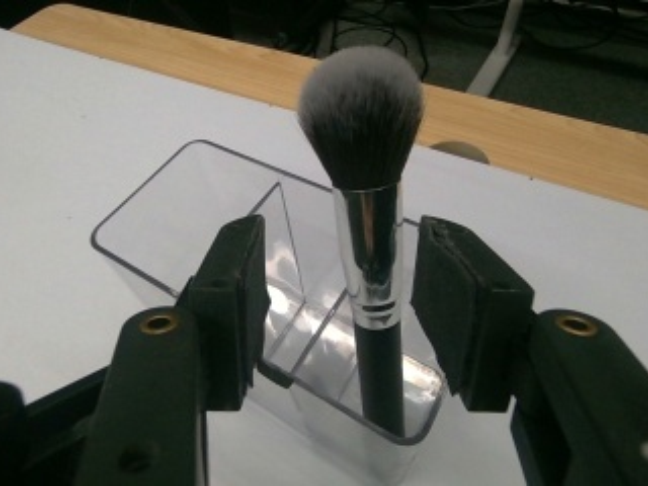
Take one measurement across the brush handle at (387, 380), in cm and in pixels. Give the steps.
Physical size ≈ 1.5 cm
Opposite edges: (361, 382), (402, 380)
Size in pixels = √((402 − 361)² + (382 − 380)²) = 41 px
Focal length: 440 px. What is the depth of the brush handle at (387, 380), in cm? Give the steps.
Depth = focal length × physical size / size in pixels = 440 × 1.5 / 41 = 16.1 cm
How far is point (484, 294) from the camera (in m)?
0.07
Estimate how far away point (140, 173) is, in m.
0.33
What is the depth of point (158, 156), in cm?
33.4
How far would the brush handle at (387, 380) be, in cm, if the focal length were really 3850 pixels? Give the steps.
Depth = focal length × physical size / size in pixels = 3850 × 1.5 / 41 = 140.9 cm
